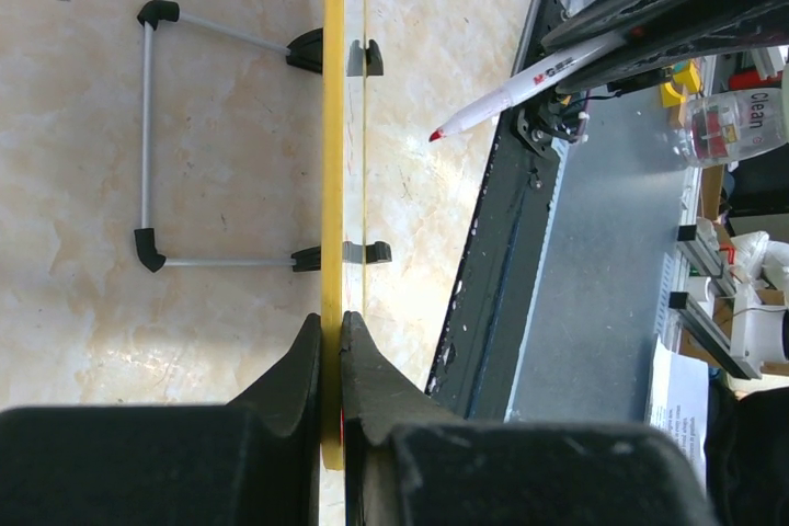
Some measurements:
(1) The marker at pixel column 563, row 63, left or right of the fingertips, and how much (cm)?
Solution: Looks like 8.4 centimeters right.
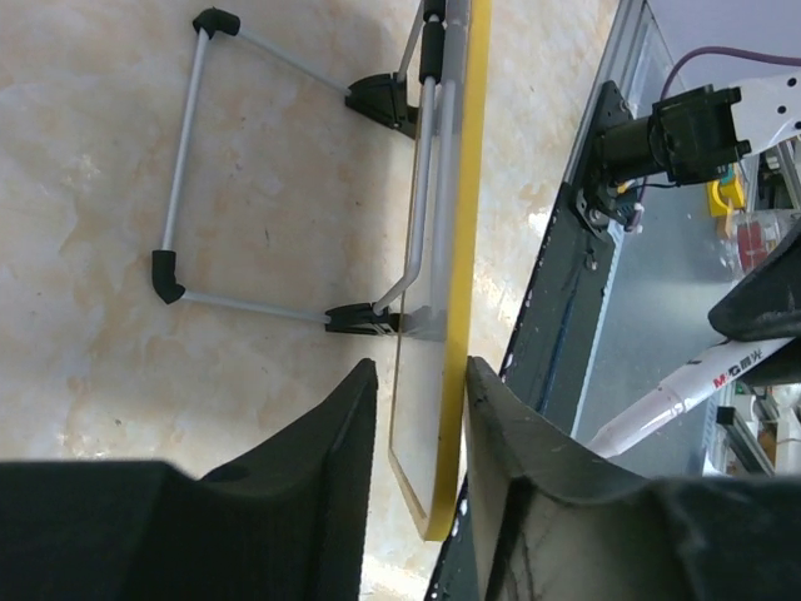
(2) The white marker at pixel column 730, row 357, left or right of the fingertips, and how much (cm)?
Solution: Looks like 7.9 centimeters right.
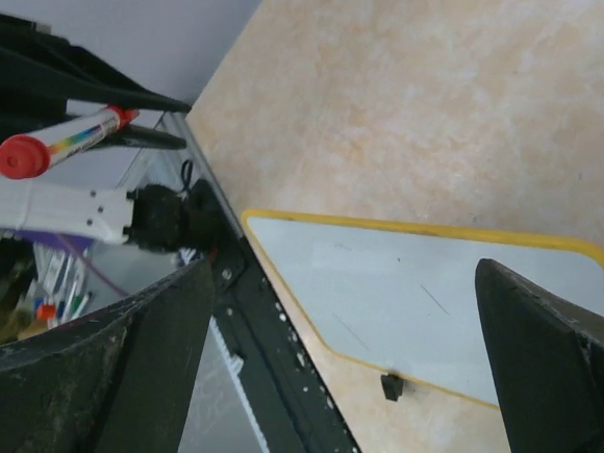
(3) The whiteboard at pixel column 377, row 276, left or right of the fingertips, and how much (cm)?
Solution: Looks like 2.0 centimeters right.
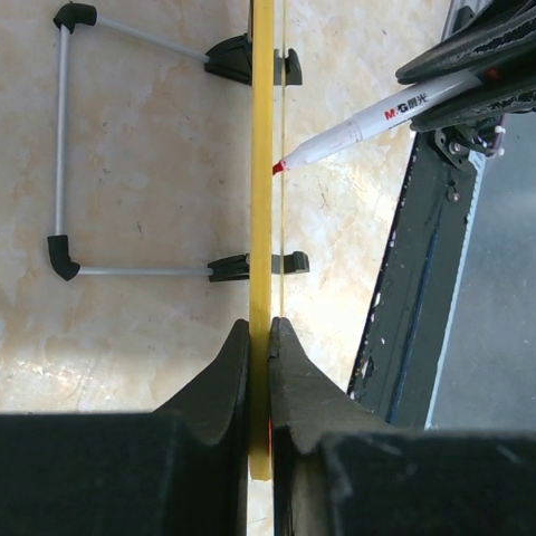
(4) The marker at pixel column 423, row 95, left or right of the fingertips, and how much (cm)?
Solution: Looks like 5.4 centimeters right.
